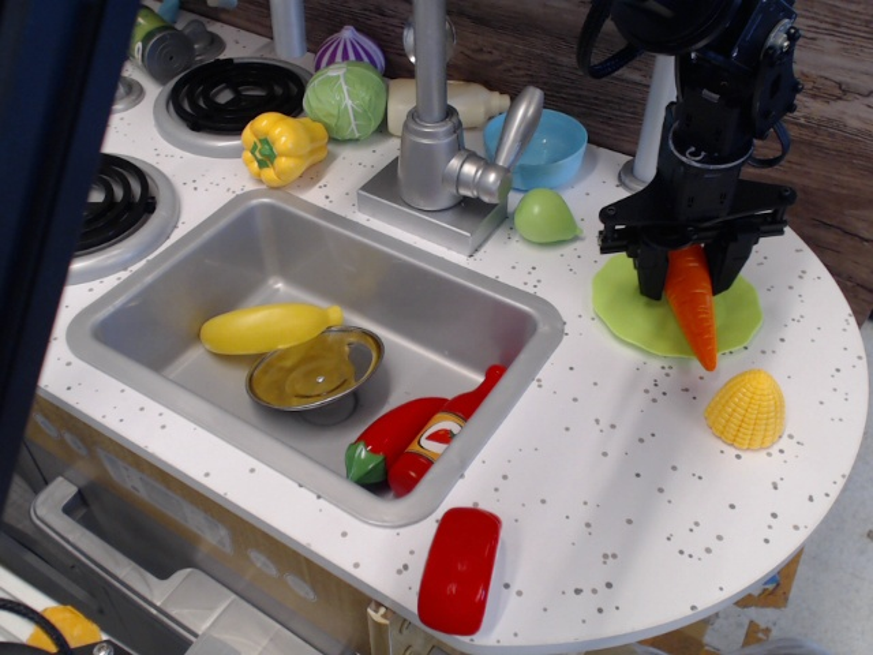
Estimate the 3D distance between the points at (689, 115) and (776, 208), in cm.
9.2
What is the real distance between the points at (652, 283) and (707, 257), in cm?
4.7
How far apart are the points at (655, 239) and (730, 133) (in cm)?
8.1
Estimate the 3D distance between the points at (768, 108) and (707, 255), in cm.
13.6
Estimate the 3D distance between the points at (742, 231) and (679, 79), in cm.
10.2
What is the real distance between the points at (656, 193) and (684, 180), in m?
0.035
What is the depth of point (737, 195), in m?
0.443
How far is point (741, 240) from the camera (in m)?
0.448
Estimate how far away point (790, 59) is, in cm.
35.9
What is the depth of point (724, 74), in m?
0.382
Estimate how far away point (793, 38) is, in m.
0.347
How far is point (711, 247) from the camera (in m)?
0.487
